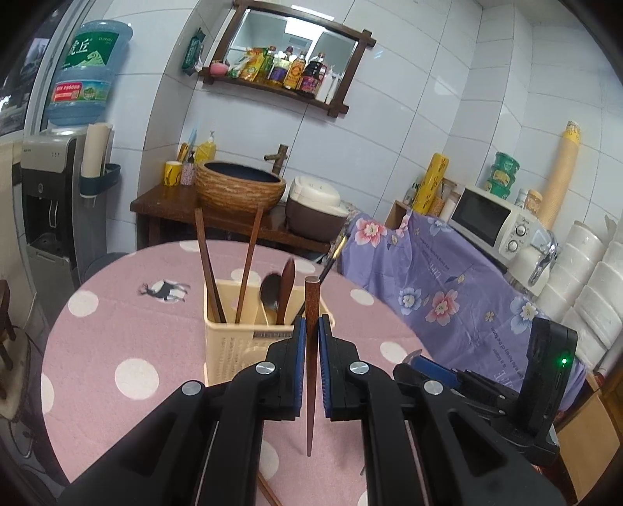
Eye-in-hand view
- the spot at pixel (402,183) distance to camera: 133.3 cm
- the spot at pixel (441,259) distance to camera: 95.6 cm
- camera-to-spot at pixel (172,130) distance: 82.7 cm
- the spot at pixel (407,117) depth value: 111.8 cm
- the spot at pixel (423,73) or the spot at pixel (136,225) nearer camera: the spot at pixel (136,225)
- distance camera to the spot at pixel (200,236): 22.2 cm
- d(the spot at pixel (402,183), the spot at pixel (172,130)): 129.7 cm
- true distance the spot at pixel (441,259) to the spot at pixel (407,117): 83.5 cm
